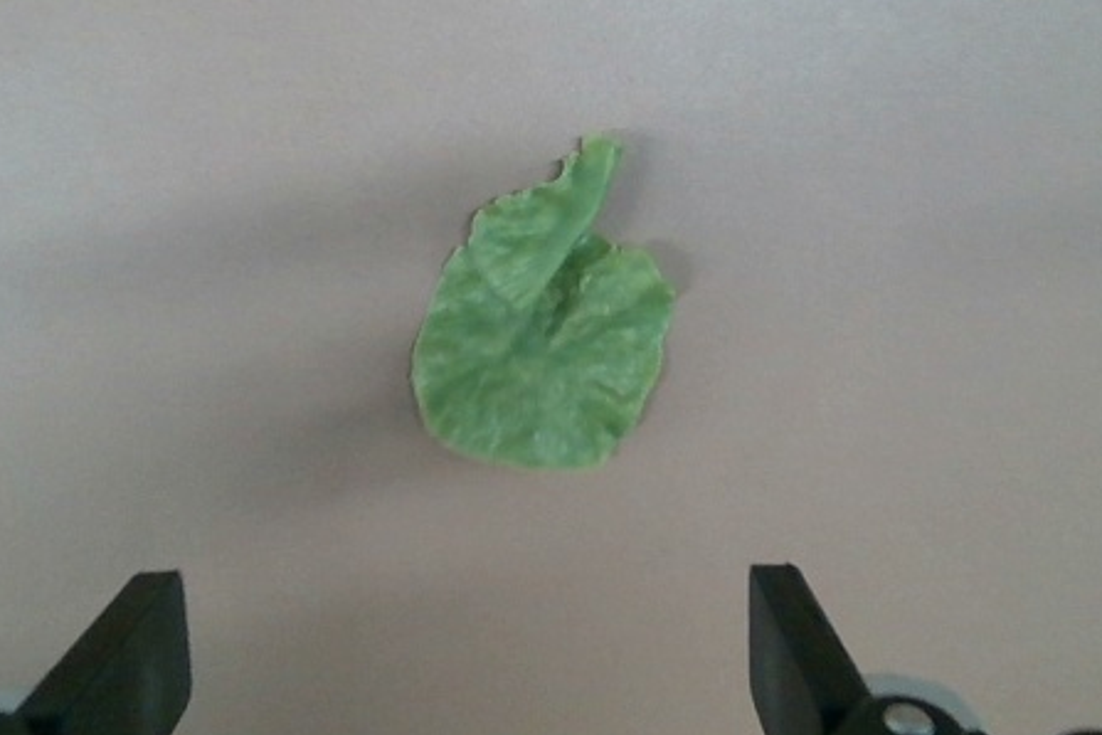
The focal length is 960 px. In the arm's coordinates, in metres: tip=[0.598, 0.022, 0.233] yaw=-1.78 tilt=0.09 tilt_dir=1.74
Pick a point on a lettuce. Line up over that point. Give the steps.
Lettuce: at (548, 336)
Spot straight below the gripper: (551, 292)
Error right in the picture ≈ -0.001 m
Error up in the picture ≈ -0.019 m
Picture right, in the arm's axes = (cos(yaw), sin(yaw)) = (cos(-1.78), sin(-1.78)) = (-0.208, -0.978)
Picture up, in the arm's axes = (-sin(yaw), cos(yaw)) = (0.978, -0.208)
Move = error right · picture right + error up · picture up = -0.001 · (-0.208, -0.978) + (-0.019) · (0.978, -0.208) = (-0.018, 0.005) m
Goal = tip + move = (0.598, 0.022) + (-0.018, 0.005) = (0.580, 0.027) m
Length of the move = √((-0.018)² + 0.005²) = 0.019 m
Already lined up (within 0.02 m)? 0.019 < 0.02, so yes
